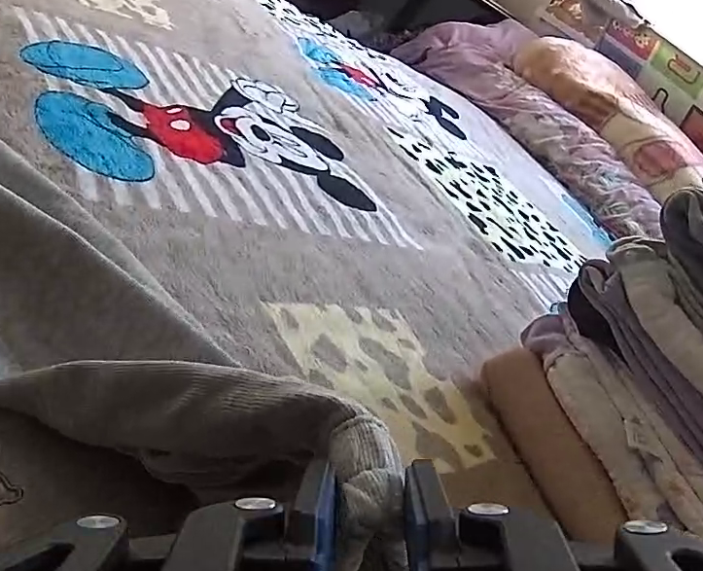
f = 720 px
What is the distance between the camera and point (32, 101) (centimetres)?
47.2 centimetres

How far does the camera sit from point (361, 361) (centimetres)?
46.7 centimetres

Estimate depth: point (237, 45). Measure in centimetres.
86.9 centimetres

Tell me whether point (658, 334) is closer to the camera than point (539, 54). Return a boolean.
true

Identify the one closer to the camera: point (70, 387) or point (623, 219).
point (70, 387)

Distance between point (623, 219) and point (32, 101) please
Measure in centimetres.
112.1 centimetres

